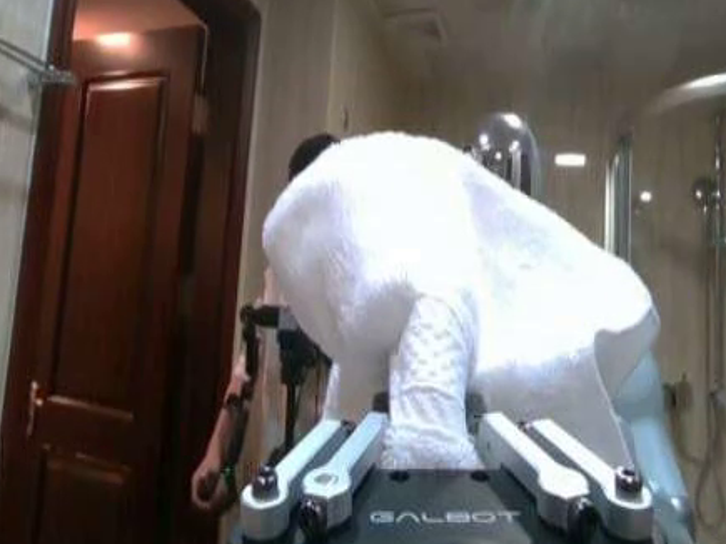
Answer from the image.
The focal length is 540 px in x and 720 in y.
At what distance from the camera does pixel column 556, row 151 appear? 2.66 metres
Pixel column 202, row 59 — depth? 2.02 metres
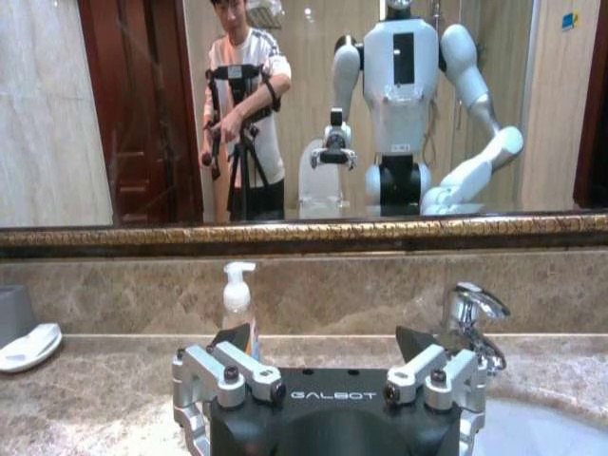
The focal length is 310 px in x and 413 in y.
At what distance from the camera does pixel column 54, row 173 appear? 1.03 metres
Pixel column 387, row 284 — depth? 0.55 metres
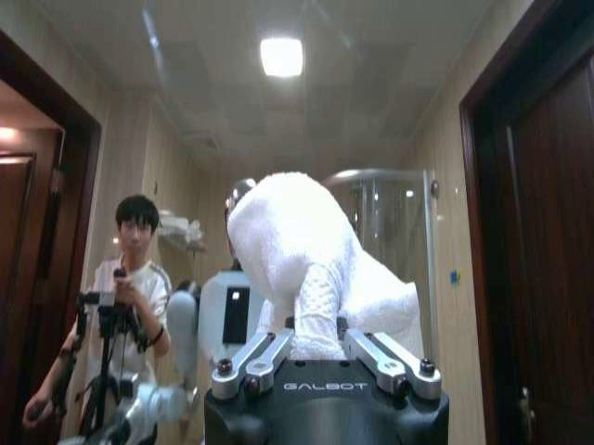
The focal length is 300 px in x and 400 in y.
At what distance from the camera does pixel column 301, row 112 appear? 2.20 metres
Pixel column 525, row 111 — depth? 1.34 metres
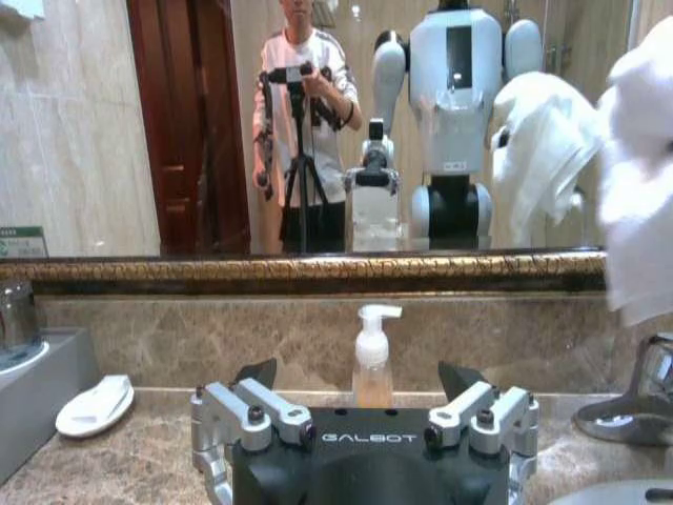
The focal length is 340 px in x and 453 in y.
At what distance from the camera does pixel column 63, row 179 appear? 0.86 metres
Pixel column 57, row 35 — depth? 0.84 metres
